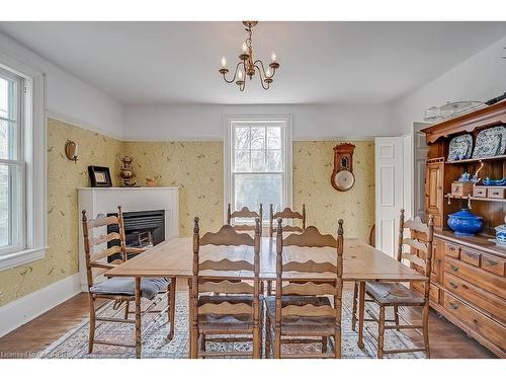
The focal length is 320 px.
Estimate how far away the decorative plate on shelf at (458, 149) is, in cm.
296.5
